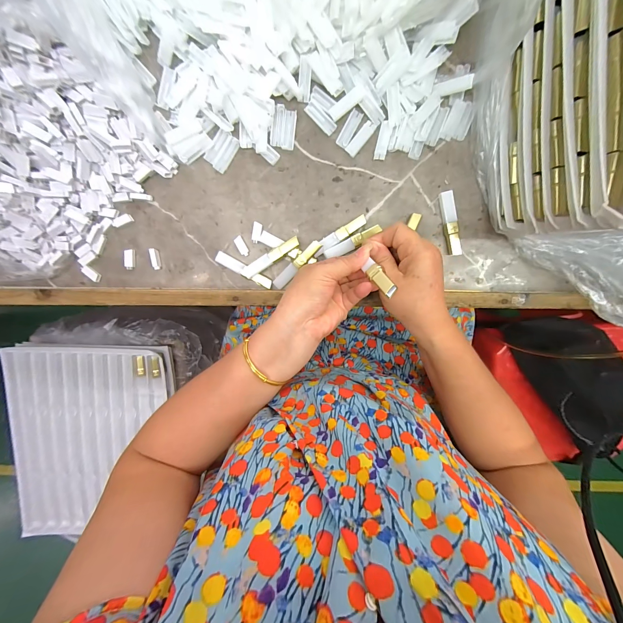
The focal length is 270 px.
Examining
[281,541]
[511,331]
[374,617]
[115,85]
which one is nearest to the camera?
[374,617]

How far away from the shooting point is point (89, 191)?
32.3 cm

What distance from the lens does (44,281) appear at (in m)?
0.351

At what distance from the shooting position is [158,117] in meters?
0.314

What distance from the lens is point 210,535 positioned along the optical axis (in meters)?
0.167

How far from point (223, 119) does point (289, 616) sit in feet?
1.393

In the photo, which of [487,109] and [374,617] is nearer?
[374,617]

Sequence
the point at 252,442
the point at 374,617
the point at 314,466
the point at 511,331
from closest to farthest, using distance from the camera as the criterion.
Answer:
the point at 374,617 → the point at 314,466 → the point at 252,442 → the point at 511,331

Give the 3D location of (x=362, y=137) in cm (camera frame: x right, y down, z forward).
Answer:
(6.0, -20.4, 31.8)

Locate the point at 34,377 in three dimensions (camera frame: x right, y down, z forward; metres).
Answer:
(-0.562, 0.134, 0.551)

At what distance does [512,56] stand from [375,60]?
0.131 m

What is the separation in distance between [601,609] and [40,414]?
32.78 inches

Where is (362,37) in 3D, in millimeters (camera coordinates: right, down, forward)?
(53, -284, 281)

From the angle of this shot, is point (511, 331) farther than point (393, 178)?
Yes

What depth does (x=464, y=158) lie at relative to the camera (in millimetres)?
321

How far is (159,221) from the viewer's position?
34.0cm

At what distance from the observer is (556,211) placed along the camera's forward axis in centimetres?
25.0

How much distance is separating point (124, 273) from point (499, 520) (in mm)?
443

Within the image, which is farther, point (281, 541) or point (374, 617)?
point (281, 541)

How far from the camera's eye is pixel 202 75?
0.299m

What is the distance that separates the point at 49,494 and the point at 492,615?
0.845m

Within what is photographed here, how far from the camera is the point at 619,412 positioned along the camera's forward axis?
47.9 cm

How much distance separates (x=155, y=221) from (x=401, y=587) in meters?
0.404
